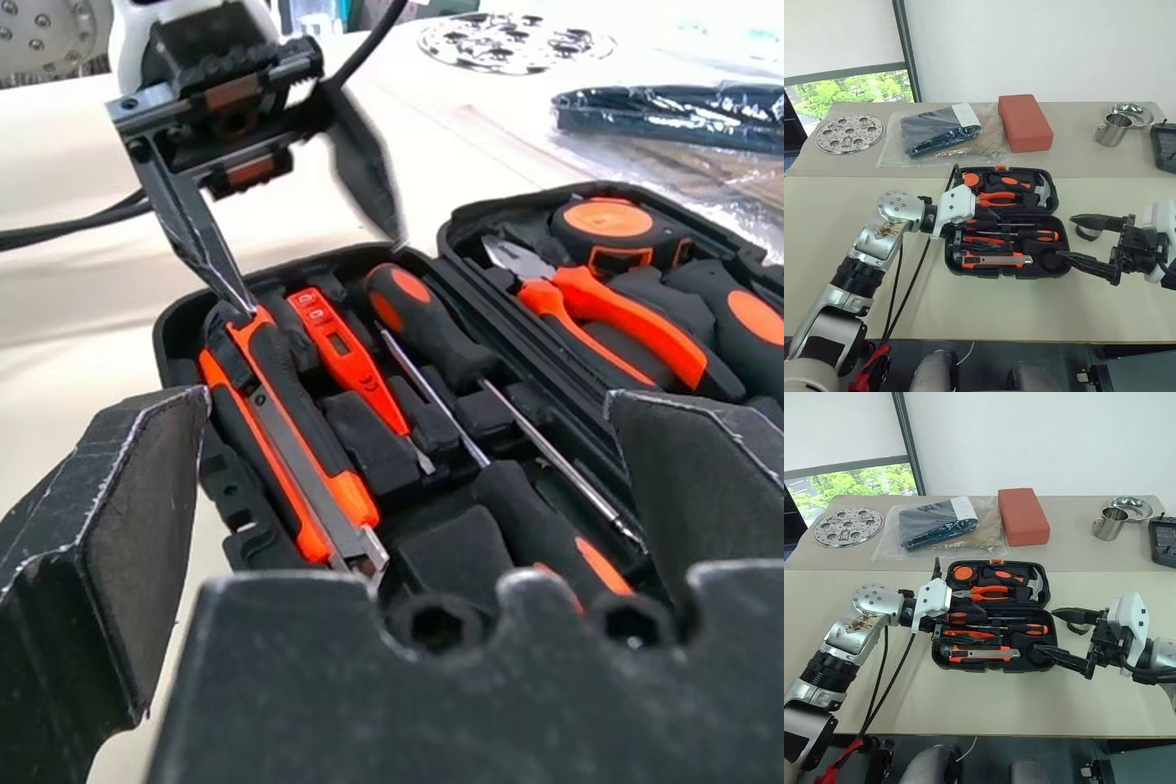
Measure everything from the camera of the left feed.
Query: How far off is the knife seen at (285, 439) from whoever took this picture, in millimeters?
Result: The camera is 241 millimeters from the knife seen at (285, 439).
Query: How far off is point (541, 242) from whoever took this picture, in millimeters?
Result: The camera is 347 millimeters from point (541, 242).
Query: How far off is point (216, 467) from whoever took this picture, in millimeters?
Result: The camera is 234 millimeters from point (216, 467).
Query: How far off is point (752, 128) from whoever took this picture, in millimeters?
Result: The camera is 431 millimeters from point (752, 128).
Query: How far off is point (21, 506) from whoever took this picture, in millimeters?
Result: The camera is 62 millimeters from point (21, 506).
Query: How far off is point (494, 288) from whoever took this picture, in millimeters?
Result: The camera is 305 millimeters from point (494, 288).
